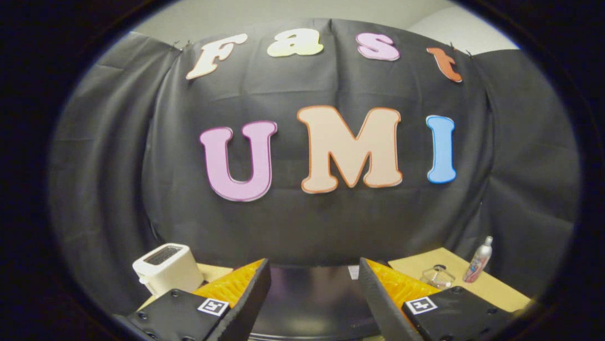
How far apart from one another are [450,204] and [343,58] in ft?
2.722

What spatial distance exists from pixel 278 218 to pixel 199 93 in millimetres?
667

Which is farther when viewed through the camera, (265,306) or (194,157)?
(194,157)

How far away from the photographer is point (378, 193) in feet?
1.921

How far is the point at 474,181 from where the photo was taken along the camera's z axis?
1.892 feet

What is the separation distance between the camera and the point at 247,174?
0.597 meters

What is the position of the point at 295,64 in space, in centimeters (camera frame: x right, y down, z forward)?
(-3.7, -46.8, 58.8)

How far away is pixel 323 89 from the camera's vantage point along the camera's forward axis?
57.4cm

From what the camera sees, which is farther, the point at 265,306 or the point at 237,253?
the point at 237,253

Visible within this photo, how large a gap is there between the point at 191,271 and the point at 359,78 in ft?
3.033

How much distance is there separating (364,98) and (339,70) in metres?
0.156

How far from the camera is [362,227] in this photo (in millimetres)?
590

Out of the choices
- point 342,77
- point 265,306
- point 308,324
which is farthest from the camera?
point 342,77

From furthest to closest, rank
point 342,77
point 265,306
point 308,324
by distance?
point 342,77, point 265,306, point 308,324

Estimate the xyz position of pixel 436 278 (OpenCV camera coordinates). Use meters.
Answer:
(0.436, 0.394, 0.367)

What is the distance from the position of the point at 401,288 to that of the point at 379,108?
0.633 meters

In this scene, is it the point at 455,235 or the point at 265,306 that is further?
the point at 455,235

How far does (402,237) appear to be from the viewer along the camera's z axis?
23.36 inches

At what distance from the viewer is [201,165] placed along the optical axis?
608mm

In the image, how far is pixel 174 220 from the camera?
614 mm

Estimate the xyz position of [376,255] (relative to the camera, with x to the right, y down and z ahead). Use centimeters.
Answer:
(28.7, 37.4, 59.5)

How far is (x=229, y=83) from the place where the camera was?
604mm

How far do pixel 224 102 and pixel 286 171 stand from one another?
39.2 centimetres
